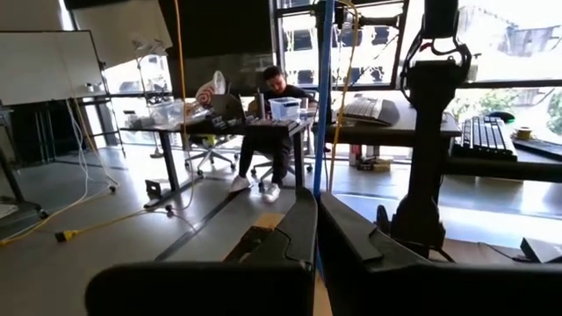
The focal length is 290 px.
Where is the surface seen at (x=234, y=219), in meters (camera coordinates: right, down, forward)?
(-0.360, 0.426, 2.078)

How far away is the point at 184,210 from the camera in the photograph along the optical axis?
227.1cm

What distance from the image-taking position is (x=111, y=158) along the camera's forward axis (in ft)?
11.469

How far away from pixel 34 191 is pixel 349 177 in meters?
3.111

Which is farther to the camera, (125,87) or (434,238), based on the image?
(125,87)

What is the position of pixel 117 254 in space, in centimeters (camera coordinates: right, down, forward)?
(-109.4, 61.5, 185.4)

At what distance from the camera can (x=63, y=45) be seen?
7.506 ft

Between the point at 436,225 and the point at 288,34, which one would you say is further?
the point at 288,34

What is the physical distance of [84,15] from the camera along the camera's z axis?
8.170 feet

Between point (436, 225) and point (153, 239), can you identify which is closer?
point (436, 225)

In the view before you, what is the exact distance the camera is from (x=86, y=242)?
1992 millimetres

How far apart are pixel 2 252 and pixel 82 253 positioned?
2.020ft

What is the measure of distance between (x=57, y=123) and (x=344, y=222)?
457.8cm

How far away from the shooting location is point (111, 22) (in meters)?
2.465

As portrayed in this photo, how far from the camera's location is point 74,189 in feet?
9.176

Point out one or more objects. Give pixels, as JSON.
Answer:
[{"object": "single blue strand", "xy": [316, 191]}]

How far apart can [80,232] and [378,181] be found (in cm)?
240.1

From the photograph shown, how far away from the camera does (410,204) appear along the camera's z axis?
1.694 feet
